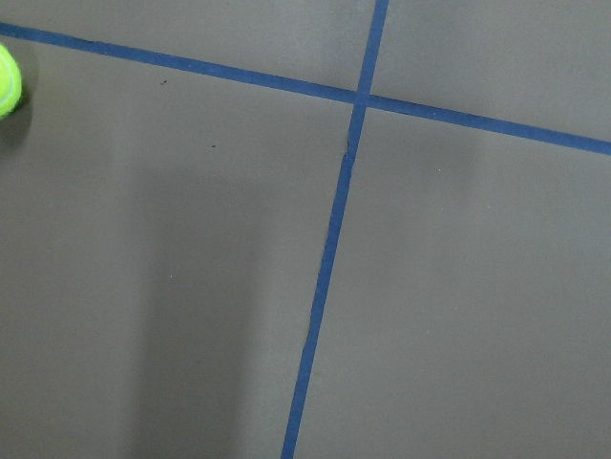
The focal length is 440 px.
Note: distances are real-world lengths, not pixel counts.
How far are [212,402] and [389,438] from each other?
0.149m

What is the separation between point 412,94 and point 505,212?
12.1cm

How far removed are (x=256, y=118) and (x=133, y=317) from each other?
0.634 feet

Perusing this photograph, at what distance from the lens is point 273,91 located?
14.05 inches

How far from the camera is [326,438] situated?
1.200 ft

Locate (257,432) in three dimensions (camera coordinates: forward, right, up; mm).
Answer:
(367, -41, -170)

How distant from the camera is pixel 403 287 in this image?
14.16 inches

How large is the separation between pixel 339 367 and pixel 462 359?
0.101 m

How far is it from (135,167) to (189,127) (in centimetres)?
5.6

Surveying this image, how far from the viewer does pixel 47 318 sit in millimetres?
367

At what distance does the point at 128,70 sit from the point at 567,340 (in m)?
0.419

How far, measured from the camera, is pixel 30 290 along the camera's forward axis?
0.366 m

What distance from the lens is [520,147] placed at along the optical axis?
0.354 meters

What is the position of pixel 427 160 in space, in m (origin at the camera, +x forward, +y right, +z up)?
(0.355, 0.097, 0.055)

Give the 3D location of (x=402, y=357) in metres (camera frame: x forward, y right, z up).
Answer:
(0.362, 0.078, -0.106)

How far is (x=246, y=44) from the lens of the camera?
356 millimetres

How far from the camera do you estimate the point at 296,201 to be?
1.179ft

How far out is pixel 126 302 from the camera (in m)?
0.366
